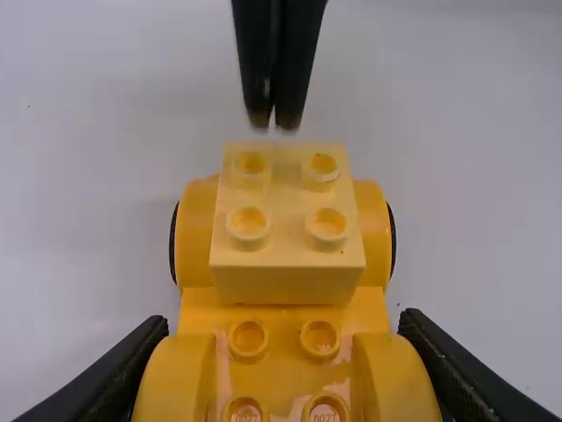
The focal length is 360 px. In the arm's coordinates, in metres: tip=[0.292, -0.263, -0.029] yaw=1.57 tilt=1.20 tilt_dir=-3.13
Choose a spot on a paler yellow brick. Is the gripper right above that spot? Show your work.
Paler yellow brick: pixel (287, 280)
Spot straight below the gripper: (282, 333)
Offset right in the picture ≈ 0.001 m
Offset up in the picture ≈ 0.002 m
Picture right, in the arm's axes = (cos(yaw), sin(yaw)) = (cos(1.57), sin(1.57)) = (0.001, 1.000)
Picture up, in the arm's axes = (-sin(yaw), cos(yaw)) = (-1.000, 0.001)
Move = offset right × picture right + offset up × picture up = 0.001 × (0.001, 1.000) + 0.002 × (-1.000, 0.001) = (-0.002, 0.001) m
Target = tip + move = (0.292, -0.263) + (-0.002, 0.001) = (0.290, -0.262) m
Length of the move = √((-0.002)² + 0.001²) = 0.002 m
Lined up (within 0.02 m)? 0.002 < 0.02, so yes
